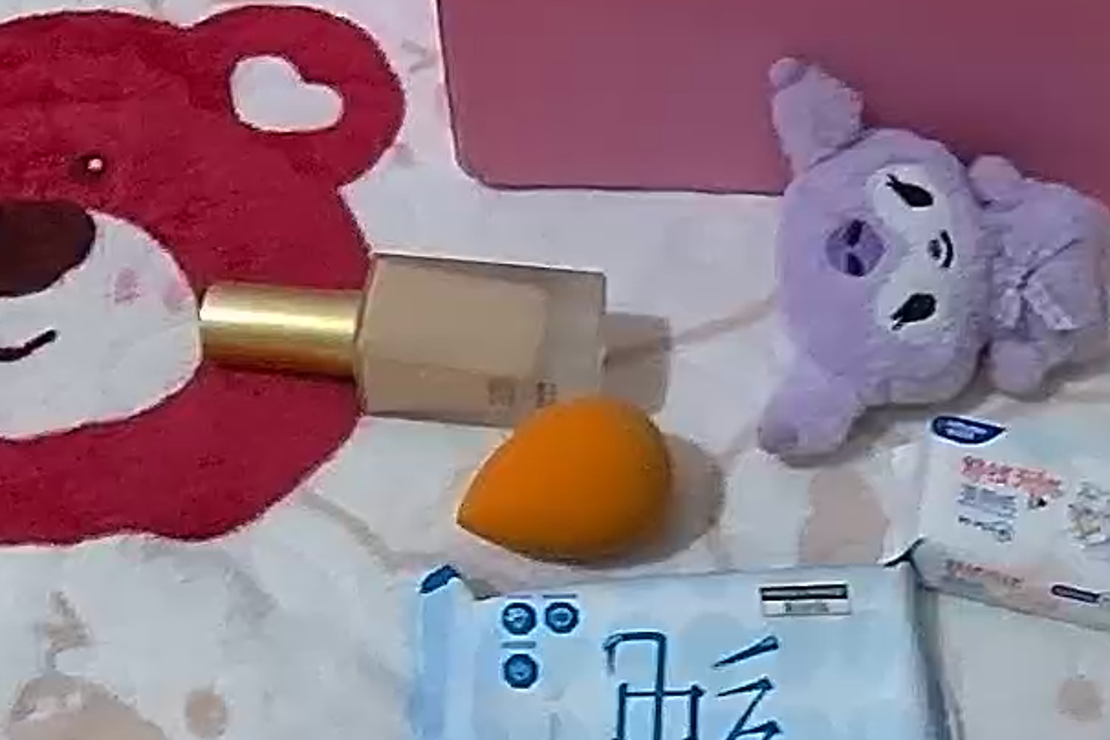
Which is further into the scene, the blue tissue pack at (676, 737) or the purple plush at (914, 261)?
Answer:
purple plush
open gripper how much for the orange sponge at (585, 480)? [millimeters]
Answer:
52
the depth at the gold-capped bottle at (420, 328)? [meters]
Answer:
0.360
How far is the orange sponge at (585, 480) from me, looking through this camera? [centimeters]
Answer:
32.8
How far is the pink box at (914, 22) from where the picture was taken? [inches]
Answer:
13.7
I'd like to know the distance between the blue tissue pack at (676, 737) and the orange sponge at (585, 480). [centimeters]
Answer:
6.7
